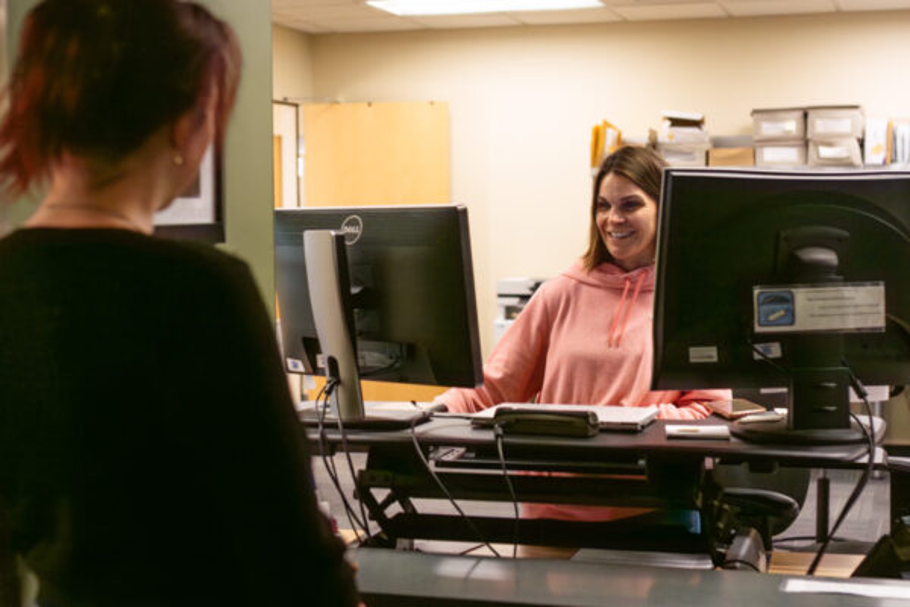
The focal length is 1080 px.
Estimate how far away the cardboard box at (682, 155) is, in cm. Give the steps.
Endpoints: (657, 150), (707, 152)
Real span ≈ 28.5 cm
Span in pixels = √((707 - 657)² + (152 - 150)²) = 50 px
Depth = focal length · real span / span in pixels = 1080 · 28.5 / 50 = 615.6 cm
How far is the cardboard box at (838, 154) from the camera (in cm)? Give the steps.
Endpoints: (807, 152), (861, 152)
Real span ≈ 29.1 cm
Span in pixels = 861 - 807 = 54 px
Depth = focal length · real span / span in pixels = 1080 · 29.1 / 54 = 582.0 cm
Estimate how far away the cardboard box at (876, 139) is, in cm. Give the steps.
Endpoints: (876, 118), (876, 166)
Real span ≈ 25.7 cm
Span in pixels = 166 - 118 = 48 px
Depth = focal length · real span / span in pixels = 1080 · 25.7 / 48 = 578.2 cm
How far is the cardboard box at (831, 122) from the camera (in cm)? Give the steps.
Endpoints: (806, 123), (864, 121)
Real span ≈ 31.0 cm
Span in pixels = √((864 - 806)² + (123 - 121)²) = 58 px
Depth = focal length · real span / span in pixels = 1080 · 31.0 / 58 = 577.2 cm
